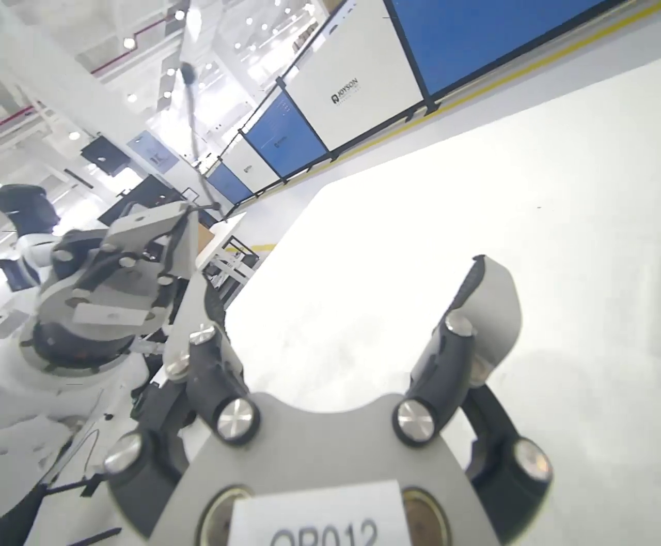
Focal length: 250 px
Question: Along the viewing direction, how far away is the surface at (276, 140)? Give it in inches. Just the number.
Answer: 127.0

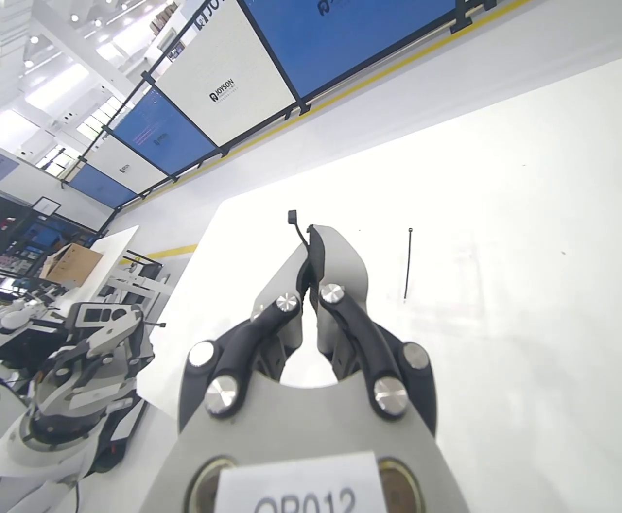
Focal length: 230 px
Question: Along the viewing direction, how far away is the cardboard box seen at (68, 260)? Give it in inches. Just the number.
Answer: 49.7

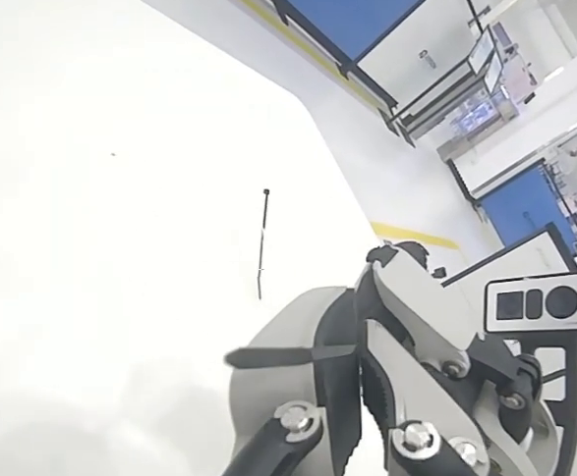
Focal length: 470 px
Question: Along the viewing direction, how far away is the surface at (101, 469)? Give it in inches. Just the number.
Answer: 8.9

